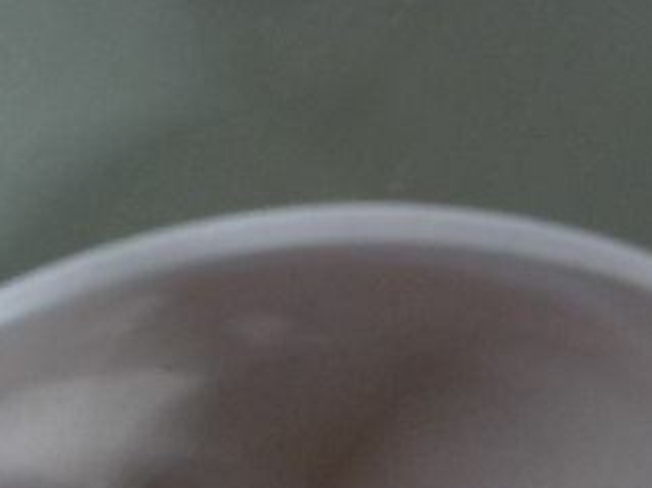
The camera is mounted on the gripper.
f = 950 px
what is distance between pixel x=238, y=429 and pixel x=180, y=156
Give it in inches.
1.8 in
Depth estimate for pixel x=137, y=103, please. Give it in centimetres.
15.1 cm
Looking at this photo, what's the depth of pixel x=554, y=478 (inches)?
5.9 in
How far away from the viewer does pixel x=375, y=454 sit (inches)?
5.9 in
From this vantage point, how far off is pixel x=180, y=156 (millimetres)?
152 mm
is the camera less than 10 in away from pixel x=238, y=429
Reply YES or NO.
YES
